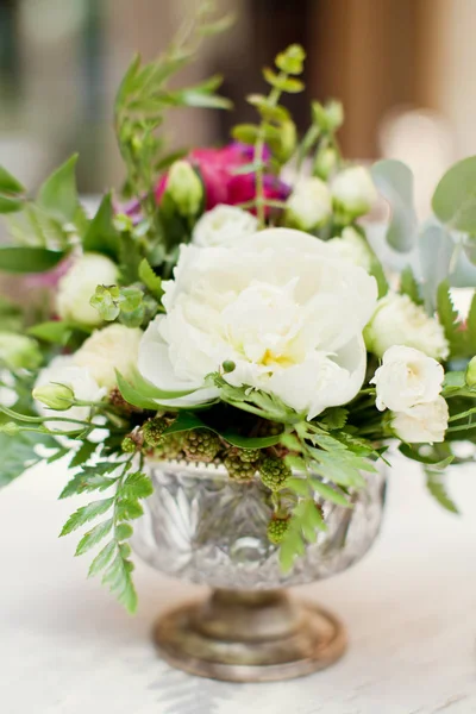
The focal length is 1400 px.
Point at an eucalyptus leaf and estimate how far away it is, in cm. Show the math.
Pixel: (399, 202)
Edge pixels: (389, 160), (407, 251)
Apparent size = √((407 - 389)² + (251 - 160)²) = 93 px
Physical size ≈ 5.4 cm
Depth = focal length · physical size / apparent size = 1400 · 5.4 / 93 = 81.3 cm
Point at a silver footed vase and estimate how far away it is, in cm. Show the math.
Pixel: (246, 574)
Edge pixels: (149, 500), (344, 650)
Apparent size = √((344 - 149)² + (650 - 500)²) = 246 px
Physical size ≈ 14.3 cm
Depth = focal length · physical size / apparent size = 1400 · 14.3 / 246 = 81.4 cm
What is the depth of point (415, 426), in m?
0.72
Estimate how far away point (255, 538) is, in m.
0.78
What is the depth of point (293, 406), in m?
0.70
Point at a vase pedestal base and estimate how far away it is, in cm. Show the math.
Pixel: (249, 638)
Edge pixels: (154, 636), (344, 638)
Apparent size = √((344 - 154)² + (638 - 636)²) = 190 px
Physical size ≈ 11.5 cm
Depth = focal length · physical size / apparent size = 1400 · 11.5 / 190 = 84.7 cm
